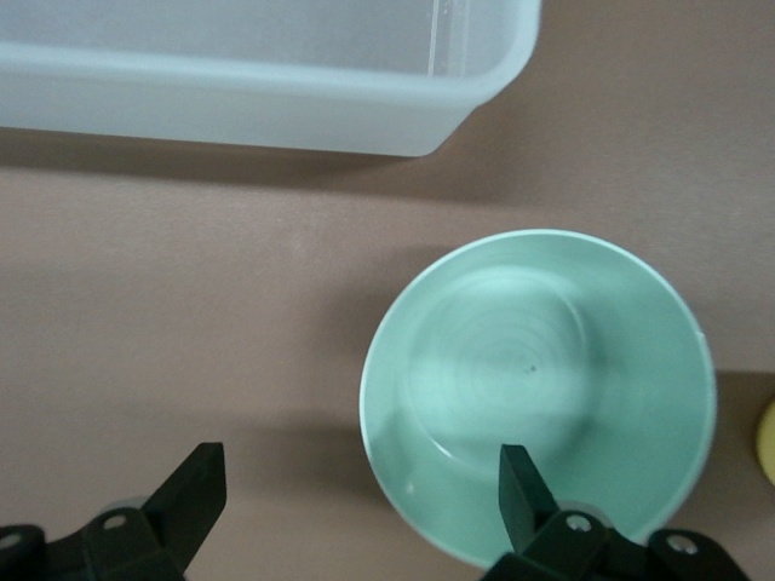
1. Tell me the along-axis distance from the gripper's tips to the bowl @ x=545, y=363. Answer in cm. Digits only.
4.0
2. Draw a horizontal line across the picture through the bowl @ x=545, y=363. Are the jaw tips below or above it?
below
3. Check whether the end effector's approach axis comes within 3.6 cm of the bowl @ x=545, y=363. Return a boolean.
false
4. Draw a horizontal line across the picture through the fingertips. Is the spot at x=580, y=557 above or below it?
below
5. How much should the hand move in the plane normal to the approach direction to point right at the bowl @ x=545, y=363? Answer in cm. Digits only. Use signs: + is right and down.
7.6, -3.0
